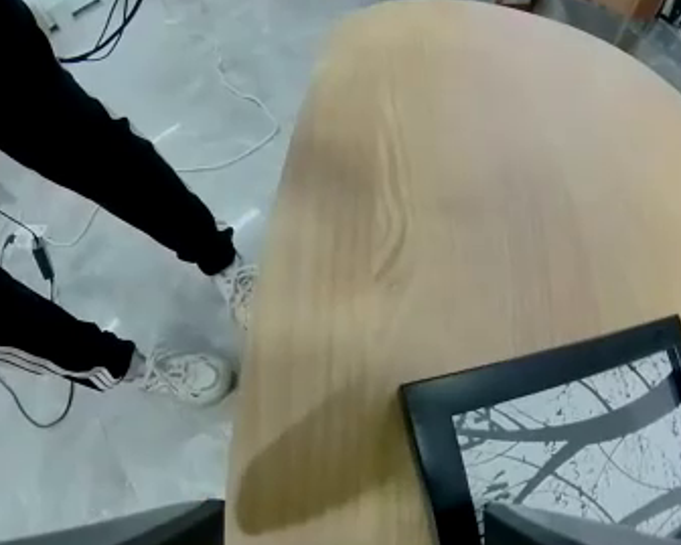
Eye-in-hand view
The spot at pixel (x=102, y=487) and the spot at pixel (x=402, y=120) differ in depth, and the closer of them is the spot at pixel (x=402, y=120).
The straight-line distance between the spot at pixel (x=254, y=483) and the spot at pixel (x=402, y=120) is 8.8 inches.
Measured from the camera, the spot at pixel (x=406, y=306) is 5.3 inches away.
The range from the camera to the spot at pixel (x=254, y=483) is 4.0 inches.
